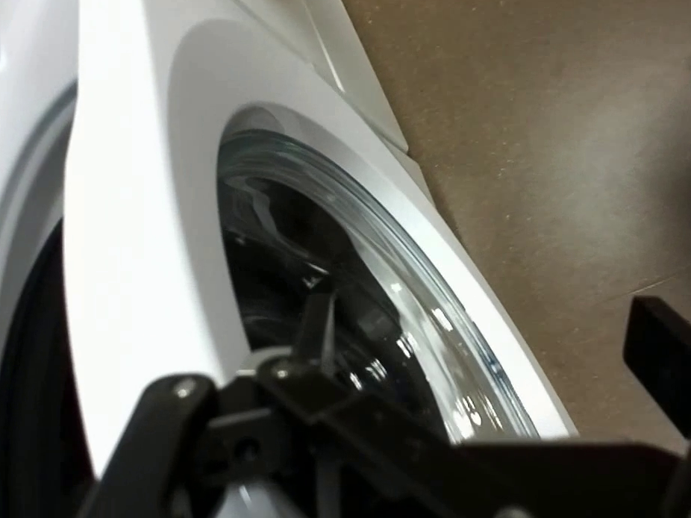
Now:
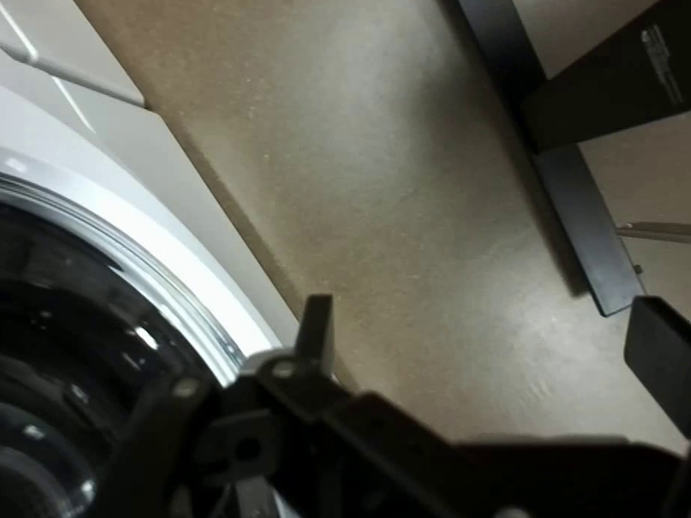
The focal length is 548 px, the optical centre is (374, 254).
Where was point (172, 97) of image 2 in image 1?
[431, 150]
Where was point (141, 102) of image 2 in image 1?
[406, 151]
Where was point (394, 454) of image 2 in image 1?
on the gripper
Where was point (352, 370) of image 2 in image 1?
hidden
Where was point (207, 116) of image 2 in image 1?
[458, 171]
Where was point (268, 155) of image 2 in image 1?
[508, 215]
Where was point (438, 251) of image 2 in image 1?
hidden
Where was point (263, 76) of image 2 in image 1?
[518, 141]
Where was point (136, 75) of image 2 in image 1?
[406, 128]
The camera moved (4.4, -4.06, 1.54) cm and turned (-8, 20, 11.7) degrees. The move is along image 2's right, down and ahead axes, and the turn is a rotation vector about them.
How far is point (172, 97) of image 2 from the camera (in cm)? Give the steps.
Same point in image 1: (431, 150)
Lens distortion: small
Corrected for the turn = (431, 150) rotated by (8, -20, -11.7) degrees = (203, 73)
Shift in x = 203 − 172 = 31 px
Pixels from centre = 203 − 374 = -171 px
Depth = (focal length × move right − pixels from centre × move ahead) ÷ shift = (548 × 4.4 − (-171) × 1.54) ÷ 31 = (2411.2 − (-263.34)) ÷ 31 = 2674.54 ÷ 31 = 86.3 cm
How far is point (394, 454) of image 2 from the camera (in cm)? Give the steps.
Same point in image 1: it moves with the camera, so can't triangulate
Estimated depth ≈ 8.5 cm
